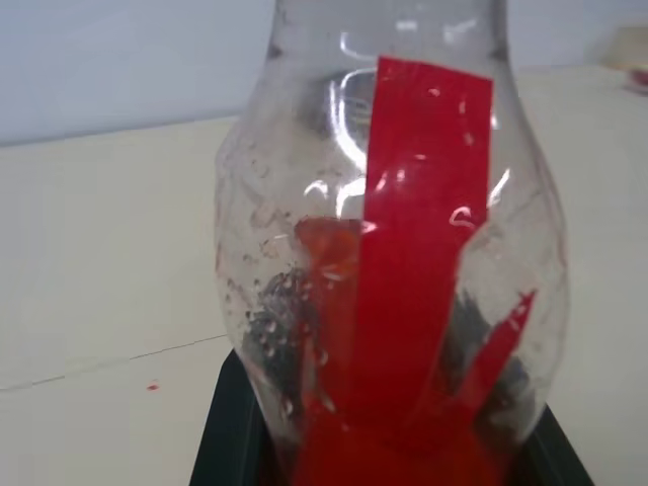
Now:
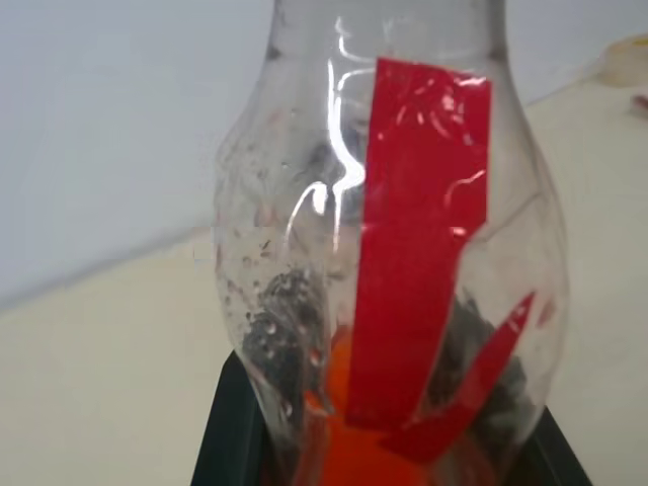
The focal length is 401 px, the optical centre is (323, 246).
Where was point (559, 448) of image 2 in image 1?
on the gripper
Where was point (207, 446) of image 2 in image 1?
on the gripper
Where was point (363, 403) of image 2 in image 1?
on the gripper
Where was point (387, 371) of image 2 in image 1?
on the gripper
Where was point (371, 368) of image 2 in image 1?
on the gripper
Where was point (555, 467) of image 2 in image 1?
on the gripper
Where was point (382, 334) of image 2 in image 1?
on the gripper
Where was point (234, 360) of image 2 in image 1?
on the gripper
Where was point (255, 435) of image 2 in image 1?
on the gripper
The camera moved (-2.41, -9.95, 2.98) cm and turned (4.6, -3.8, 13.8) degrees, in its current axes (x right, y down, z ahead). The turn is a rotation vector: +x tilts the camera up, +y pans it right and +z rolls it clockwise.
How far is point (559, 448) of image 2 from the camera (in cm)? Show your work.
Same point in image 1: it moves with the camera, so can't triangulate
Depth ≈ 6.3 cm
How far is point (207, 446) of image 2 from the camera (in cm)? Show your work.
Same point in image 1: it moves with the camera, so can't triangulate
Depth ≈ 6.6 cm
